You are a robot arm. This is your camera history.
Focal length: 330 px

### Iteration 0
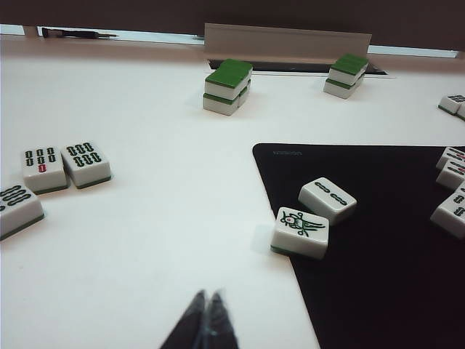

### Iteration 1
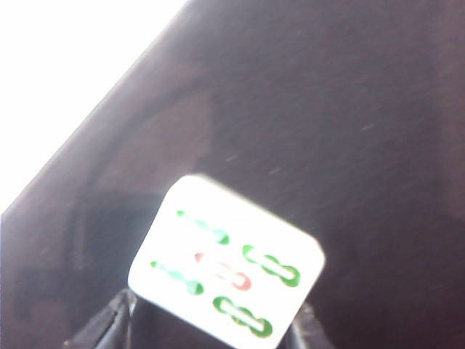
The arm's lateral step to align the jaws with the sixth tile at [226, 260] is 0.6 cm right.
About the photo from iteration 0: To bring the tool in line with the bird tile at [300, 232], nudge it right.
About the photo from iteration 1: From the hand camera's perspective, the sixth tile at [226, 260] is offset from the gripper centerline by 1.8 cm up.
